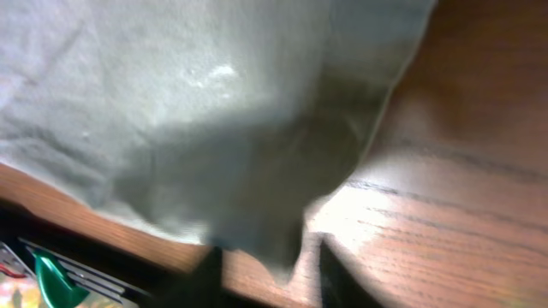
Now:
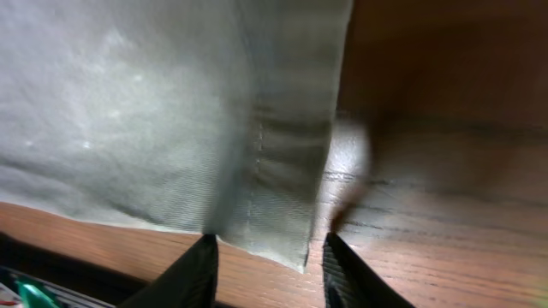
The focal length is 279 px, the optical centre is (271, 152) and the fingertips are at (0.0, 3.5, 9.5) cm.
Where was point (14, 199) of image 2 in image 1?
[52, 181]
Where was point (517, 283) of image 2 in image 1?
[489, 282]
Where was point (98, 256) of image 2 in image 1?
[118, 237]
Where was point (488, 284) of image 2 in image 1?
[465, 282]
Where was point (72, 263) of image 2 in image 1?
[89, 242]
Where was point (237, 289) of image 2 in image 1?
[248, 277]
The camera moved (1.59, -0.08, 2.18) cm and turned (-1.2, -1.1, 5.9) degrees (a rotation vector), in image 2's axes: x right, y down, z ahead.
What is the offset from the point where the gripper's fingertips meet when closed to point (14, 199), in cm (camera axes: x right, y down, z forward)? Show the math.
Match in image 1: (52, 181)
Lens distortion: small
With the camera's turn undone = (52, 181) rotated by (1.2, 1.1, -5.9) degrees = (65, 196)
Parallax in x = 65 - 14 = 51 px
Pixels from centre = 65 - 271 = -206 px
Depth = (focal length · move right - pixels from centre · move ahead) / parallax = (279 · 1.59 - (-206) · 2.18) / 51 = (443.61 - (-449.08)) / 51 = 892.69 / 51 = 17.5 cm
Right of the camera ≈ -16.4 cm
Down from the camera ≈ 3.0 cm
From the fingertips = (right, down, depth) - fingertips = (-16.4, 3.0, 17.5) - (0.0, 3.5, 9.5) = (-16.4, -0.5, 8.0) cm
If I closed now, would that point be between the fingertips? no
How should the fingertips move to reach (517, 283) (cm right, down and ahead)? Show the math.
Match in image 1: (489, 282)
Lens distortion: small
With the camera's turn undone = (489, 282) rotated by (1.2, 1.1, -5.9) degrees = (508, 254)
Parallax in y = 254 - 283 = -29 px
Pixels from centre = 254 - 152 = 102 px
Depth = (focal length · move down - pixels from centre · move ahead) / parallax = (279 · (-0.08) - 102 · 2.18) / (-29) = (-22.32 - 222.36) / (-29) = -244.68 / (-29) = 8.4 cm
Right of the camera = (x - centre x) · depth / focal length = (517 - 271) · 8.4 / 279 = 7.4 cm
Down from the camera = (y - centre y) · depth / focal length = (283 - 152) · 8.4 / 279 = 3.9 cm
From the fingertips = (right, down, depth) - fingertips = (7.4, 3.9, 8.4) - (0.0, 3.5, 9.5) = (7.4, 0.4, -1.1) cm
If I closed now, would that point be between the fingertips? no
